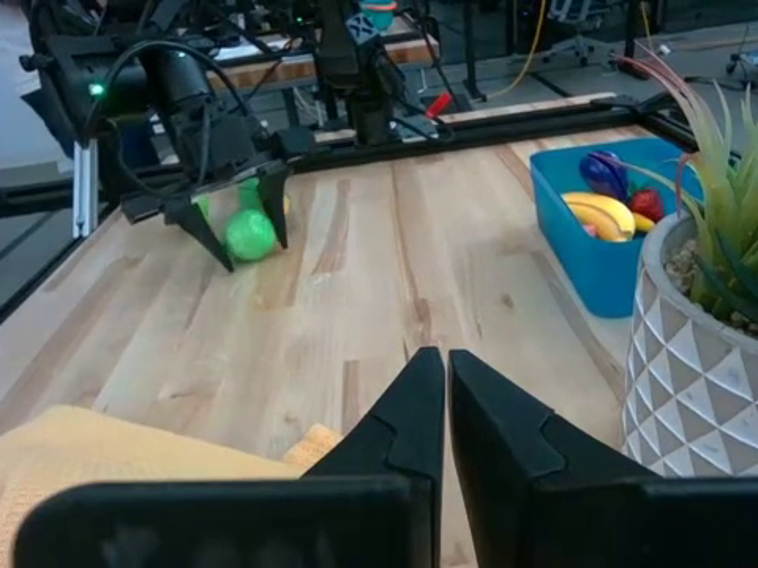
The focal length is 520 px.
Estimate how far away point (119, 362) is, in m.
0.396
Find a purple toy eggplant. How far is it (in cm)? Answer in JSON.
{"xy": [605, 175], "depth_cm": 46.3}
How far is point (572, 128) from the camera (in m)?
0.738
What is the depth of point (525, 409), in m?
0.076
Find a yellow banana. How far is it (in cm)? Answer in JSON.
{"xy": [602, 212], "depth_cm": 44.2}
